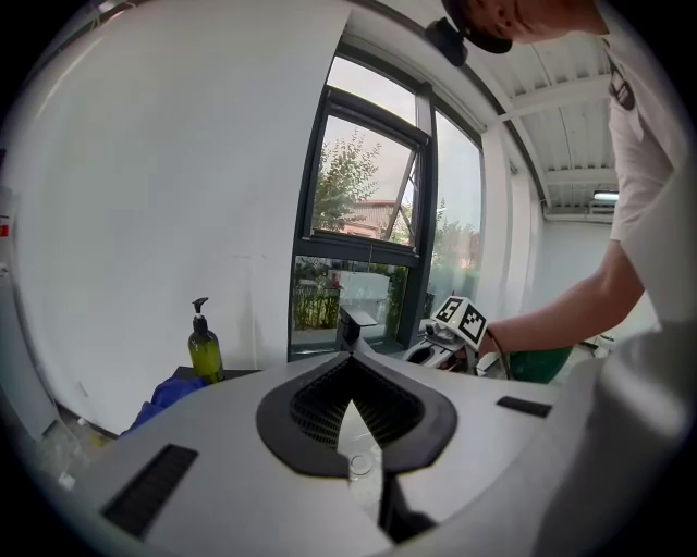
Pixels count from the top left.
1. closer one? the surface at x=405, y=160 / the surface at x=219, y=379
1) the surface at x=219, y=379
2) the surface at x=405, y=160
1) the surface at x=219, y=379
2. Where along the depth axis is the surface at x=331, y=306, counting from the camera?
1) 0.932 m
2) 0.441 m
1) 0.932 m
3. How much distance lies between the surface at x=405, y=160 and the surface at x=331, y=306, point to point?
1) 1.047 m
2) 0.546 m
1) 1.047 m
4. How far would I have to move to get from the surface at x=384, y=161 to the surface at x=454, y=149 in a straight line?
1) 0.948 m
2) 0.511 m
1) 0.948 m
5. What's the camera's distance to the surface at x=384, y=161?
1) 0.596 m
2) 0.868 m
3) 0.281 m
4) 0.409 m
2) 0.868 m
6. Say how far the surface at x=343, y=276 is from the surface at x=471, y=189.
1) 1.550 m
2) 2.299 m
1) 1.550 m
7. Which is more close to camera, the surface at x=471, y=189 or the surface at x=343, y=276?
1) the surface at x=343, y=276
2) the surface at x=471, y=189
1) the surface at x=343, y=276
